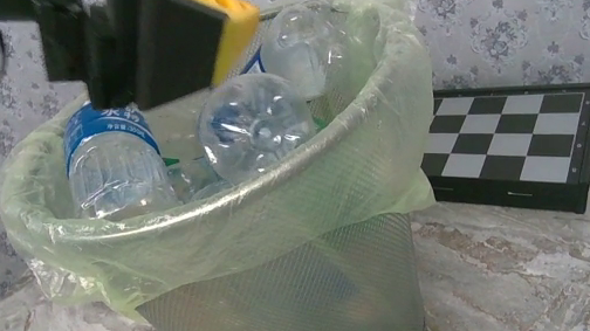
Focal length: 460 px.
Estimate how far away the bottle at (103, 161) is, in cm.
28.4
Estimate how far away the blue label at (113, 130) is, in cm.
30.5
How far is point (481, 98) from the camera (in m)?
0.589
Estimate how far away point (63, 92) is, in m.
0.876
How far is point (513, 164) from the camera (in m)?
0.489
